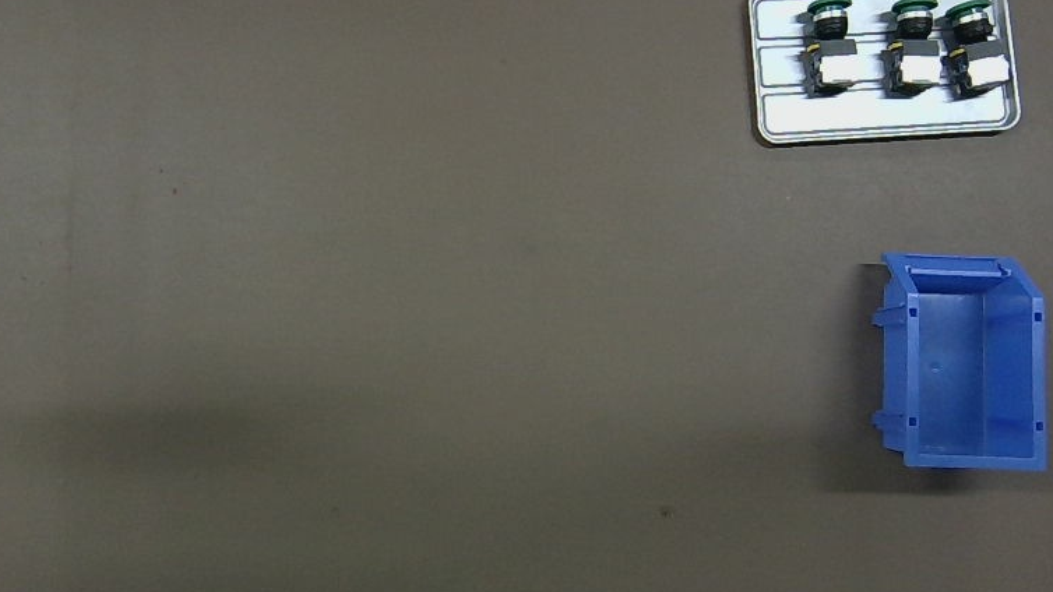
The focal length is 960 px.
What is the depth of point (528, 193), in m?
0.859
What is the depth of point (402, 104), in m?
0.871
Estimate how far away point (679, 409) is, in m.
0.847
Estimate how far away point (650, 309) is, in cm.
84.9
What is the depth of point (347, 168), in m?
0.868
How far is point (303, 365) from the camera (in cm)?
84.4
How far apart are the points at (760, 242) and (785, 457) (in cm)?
19.2
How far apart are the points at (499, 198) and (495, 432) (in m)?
0.208
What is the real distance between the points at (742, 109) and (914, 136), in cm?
15.6
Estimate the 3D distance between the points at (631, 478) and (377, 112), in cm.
39.9
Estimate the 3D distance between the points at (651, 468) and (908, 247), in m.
0.301
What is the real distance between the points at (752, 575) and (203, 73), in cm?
66.7
